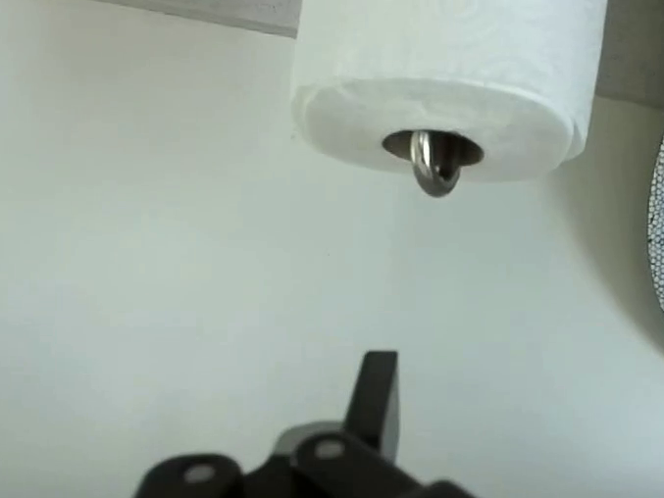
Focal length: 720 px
What's the depth to the wall located at column 163, row 307?
[a] 125.4 cm
[b] 61.3 cm
b
What is the distance between the camera and the spot at column 489, row 197?
[a] 109.6 cm
[b] 59.7 cm
b
Distance of the spot at column 654, row 333 from the lens?
[a] 107.7 cm
[b] 58.8 cm
b
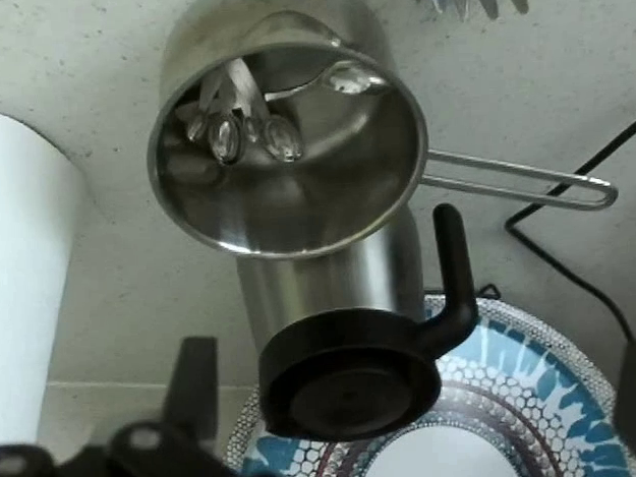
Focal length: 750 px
What's the depth to the spot at column 619, row 308?
[a] 23.7 cm
[b] 137.7 cm
[c] 42.6 cm
[d] 76.6 cm
d
What is the distance between the camera and the spot at column 67, row 141?
[a] 54.5 cm
[b] 116.2 cm
a
Distance of the spot at column 125, row 80 from the lens?
[a] 51.4 cm
[b] 31.0 cm
[c] 18.7 cm
[d] 85.1 cm
a
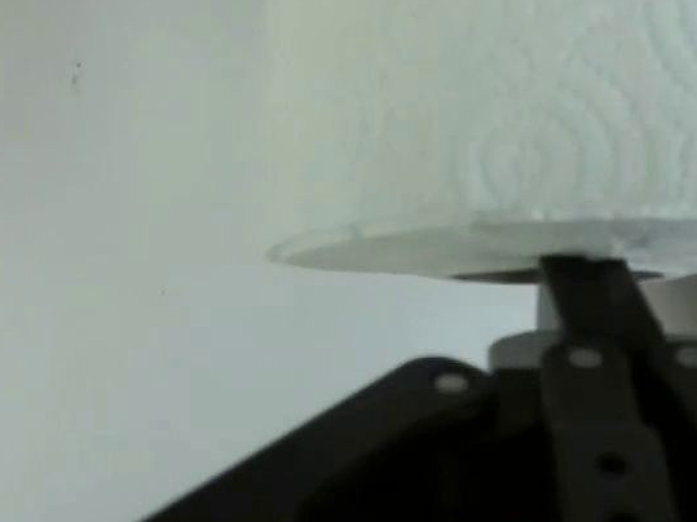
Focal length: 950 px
What's the depth to the spot at column 589, row 92?
[a] 12.5 cm
[b] 19.0 cm
a
What is the distance between the camera and the spot at column 171, row 473?
[a] 76.6 cm
[b] 44.8 cm
b
Distance of the spot at column 173, row 246 from the lens?
[a] 73.3 cm
[b] 26.9 cm
[c] 16.3 cm
[d] 44.4 cm
d
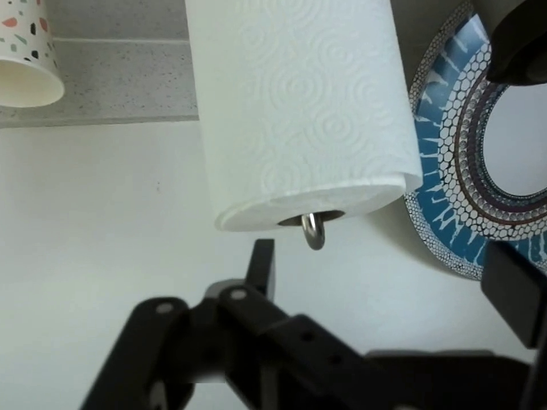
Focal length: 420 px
What's the depth to the roll located at column 303, row 108?
[a] 9.4 cm
[b] 19.7 cm
[c] 4.5 cm
[d] 2.1 cm
b
What is the distance between the camera and the spot at column 335, row 233?
[a] 54.1 cm
[b] 405.0 cm
[c] 105.8 cm
[d] 207.0 cm
a
Distance of the spot at column 299, row 49 from the lens?
[a] 72.9 cm
[b] 30.4 cm
[c] 19.6 cm
[d] 47.1 cm
c
